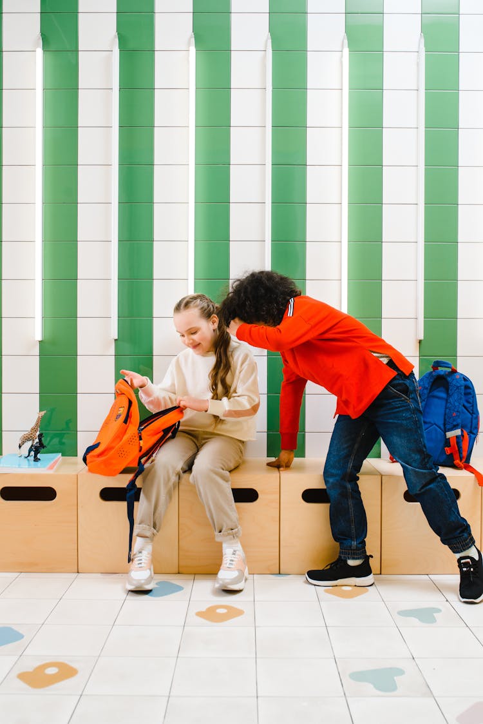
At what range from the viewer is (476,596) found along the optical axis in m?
2.05

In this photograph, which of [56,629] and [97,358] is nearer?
[56,629]

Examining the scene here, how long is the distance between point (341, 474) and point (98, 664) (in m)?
1.08

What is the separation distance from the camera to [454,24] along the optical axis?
9.04ft

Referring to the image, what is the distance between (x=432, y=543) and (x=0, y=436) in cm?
197

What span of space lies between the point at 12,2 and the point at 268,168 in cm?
143

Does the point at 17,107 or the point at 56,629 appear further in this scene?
the point at 17,107

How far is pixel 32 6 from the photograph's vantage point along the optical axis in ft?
9.02

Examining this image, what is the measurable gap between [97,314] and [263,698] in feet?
5.99

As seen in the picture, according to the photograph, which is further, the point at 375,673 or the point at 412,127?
the point at 412,127

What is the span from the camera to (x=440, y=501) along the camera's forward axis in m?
2.08

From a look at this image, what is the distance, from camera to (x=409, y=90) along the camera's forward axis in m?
2.75

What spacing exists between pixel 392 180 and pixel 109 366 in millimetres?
1581

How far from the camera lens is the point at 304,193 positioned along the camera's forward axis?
109 inches

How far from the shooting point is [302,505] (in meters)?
2.36

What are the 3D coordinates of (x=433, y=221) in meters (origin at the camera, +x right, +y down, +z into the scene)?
(0.90, -0.66, 2.78)

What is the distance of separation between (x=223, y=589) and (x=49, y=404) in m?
1.22

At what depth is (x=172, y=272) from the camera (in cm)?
278

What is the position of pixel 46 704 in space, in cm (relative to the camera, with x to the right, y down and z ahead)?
(-47, 83, 144)

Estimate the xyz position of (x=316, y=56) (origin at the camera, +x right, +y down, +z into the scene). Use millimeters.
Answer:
(347, -1411, 2742)

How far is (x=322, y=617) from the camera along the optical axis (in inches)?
76.6
